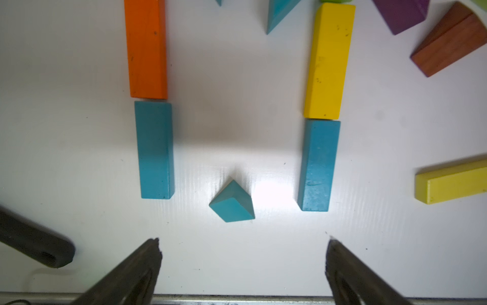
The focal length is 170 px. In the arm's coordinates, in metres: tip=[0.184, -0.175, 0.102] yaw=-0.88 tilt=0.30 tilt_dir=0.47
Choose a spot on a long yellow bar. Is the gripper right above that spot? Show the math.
Long yellow bar: at (333, 20)
Going straight down, the gripper lands at: (238, 199)
Error right in the image ≈ 0.084 m
Error up in the image ≈ 0.144 m
Image right, in the arm's axes = (cos(yaw), sin(yaw)) = (cos(-0.88), sin(-0.88)) = (0.637, -0.771)
Image up, in the arm's axes = (-sin(yaw), cos(yaw)) = (0.771, 0.637)
Move = error right × image right + error up × image up = 0.084 × (0.637, -0.771) + 0.144 × (0.771, 0.637) = (0.165, 0.027) m
Goal = tip + move = (0.184, -0.175) + (0.165, 0.027) = (0.349, -0.148) m
Distance to move = √(0.165² + 0.027²) = 0.167 m
Lined up (within 0.02 m)? 0.167 ≥ 0.02, so no
